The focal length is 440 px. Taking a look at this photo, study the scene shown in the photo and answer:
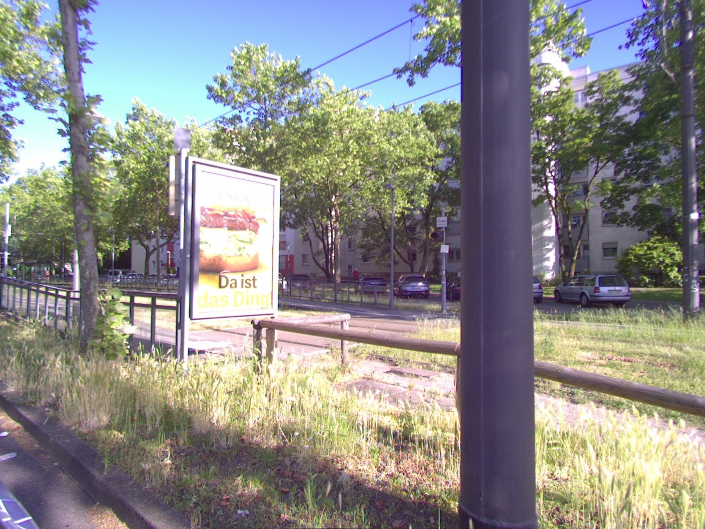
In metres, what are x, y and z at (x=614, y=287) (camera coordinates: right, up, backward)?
(11.16, -0.96, -19.27)

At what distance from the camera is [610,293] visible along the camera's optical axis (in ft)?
63.4

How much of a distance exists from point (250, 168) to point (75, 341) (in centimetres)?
518

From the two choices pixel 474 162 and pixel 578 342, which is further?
pixel 578 342

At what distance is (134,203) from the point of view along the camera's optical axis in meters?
35.8

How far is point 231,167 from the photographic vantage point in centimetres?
571

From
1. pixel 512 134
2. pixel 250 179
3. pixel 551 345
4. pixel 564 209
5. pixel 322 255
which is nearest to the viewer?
pixel 512 134

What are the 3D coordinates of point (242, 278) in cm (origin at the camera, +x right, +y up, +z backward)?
(-146, -19, -577)

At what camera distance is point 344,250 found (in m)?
52.5

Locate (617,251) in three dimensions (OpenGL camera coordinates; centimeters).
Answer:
(2486, 114, -4239)

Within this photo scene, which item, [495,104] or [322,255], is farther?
[322,255]

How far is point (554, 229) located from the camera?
38410 mm

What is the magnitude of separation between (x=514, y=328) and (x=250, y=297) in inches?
288

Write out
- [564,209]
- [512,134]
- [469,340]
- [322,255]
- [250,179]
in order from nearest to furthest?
[512,134] < [250,179] < [469,340] < [564,209] < [322,255]

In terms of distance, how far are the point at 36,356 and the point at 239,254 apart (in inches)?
163

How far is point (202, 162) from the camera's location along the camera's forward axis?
17.9 ft

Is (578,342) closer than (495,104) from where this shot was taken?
No

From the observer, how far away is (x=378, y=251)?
153 ft

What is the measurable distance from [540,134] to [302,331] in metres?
9.37

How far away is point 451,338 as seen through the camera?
28.8 feet

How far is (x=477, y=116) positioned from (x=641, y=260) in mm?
37310

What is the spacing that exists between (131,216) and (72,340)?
30.9 m

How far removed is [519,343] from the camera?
8198mm
